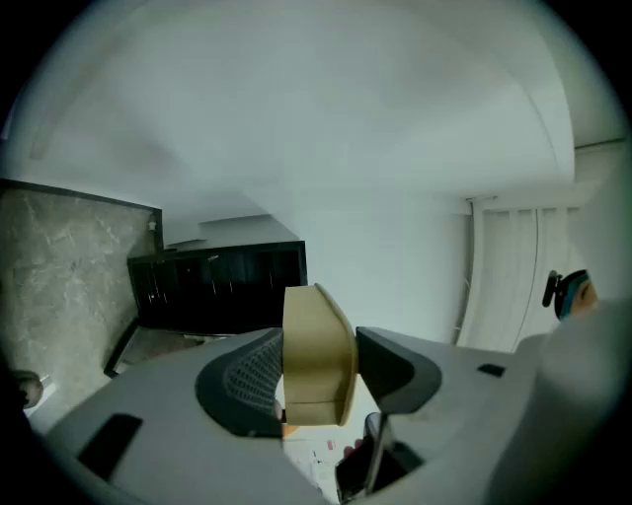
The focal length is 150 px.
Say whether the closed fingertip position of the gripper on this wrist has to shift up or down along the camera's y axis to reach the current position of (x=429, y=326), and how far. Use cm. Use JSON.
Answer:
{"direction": "down", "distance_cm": 69.4}

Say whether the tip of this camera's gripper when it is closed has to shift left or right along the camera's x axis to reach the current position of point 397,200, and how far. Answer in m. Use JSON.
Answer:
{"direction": "right", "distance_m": 0.597}

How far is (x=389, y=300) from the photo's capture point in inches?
43.26

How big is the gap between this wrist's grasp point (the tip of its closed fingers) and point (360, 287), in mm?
1014

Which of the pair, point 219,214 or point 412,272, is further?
point 412,272

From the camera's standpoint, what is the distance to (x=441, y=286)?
1.167 meters

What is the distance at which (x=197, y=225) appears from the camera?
2.768ft

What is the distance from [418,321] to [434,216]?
3.168 feet

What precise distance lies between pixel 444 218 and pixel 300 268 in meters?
1.353

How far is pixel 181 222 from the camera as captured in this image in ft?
2.694

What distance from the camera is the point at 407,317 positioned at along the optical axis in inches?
45.23

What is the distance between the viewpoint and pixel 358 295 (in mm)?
1059

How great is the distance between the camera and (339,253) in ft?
3.291

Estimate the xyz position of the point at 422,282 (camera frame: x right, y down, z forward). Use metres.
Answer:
(0.913, 0.254, 1.125)

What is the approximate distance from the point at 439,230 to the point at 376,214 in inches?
26.40

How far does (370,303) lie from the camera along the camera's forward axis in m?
1.080

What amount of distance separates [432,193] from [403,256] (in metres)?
0.615

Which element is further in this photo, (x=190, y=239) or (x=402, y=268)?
(x=402, y=268)

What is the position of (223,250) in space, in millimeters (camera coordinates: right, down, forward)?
(-416, -15, 603)

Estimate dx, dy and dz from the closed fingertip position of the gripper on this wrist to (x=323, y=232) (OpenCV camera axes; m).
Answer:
(0.036, -0.193, 0.863)

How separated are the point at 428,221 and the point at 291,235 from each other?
1.108m

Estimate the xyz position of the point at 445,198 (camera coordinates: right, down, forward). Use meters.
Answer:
(1.170, -0.498, 1.058)

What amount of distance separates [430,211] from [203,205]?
5.650 ft

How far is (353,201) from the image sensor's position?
0.963 metres
